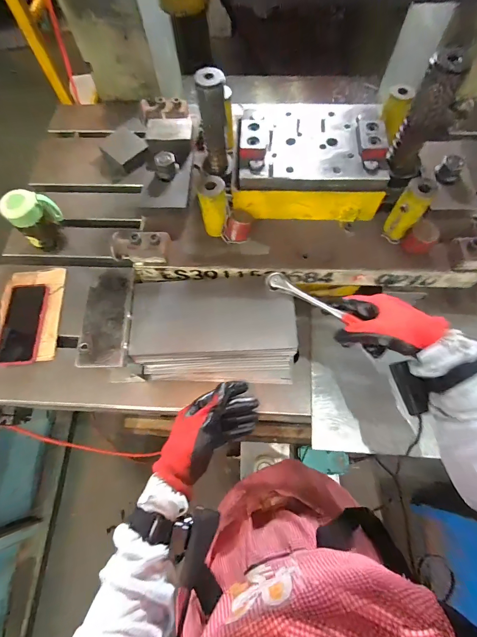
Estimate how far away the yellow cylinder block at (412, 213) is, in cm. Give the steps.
Endpoints: (431, 179), (387, 240)
Physical span ≈ 11.4 cm
Span in the image = √((431 - 387)² + (240 - 179)²) = 75 px
Focal length ≈ 310 px
Distance = focal length · physical span / span in the image = 310 · 11.4 / 75 = 47.1 cm
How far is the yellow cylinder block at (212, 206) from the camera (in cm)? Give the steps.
Endpoints: (208, 175), (218, 237)
Physical span ≈ 9.9 cm
Span in the image = √((218 - 208)² + (237 - 175)²) = 63 px
Distance = focal length · physical span / span in the image = 310 · 9.9 / 63 = 48.7 cm
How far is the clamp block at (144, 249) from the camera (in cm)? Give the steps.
Endpoints: (110, 245), (168, 248)
Physical span ≈ 9.2 cm
Span in the image = √((168 - 110)² + (248 - 245)²) = 58 px
Distance = focal length · physical span / span in the image = 310 · 9.2 / 58 = 49.2 cm
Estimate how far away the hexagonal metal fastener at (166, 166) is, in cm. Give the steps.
Endpoints: (166, 151), (166, 182)
Physical span ≈ 5.4 cm
Span in the image = 182 - 151 = 31 px
Distance = focal length · physical span / span in the image = 310 · 5.4 / 31 = 54.0 cm
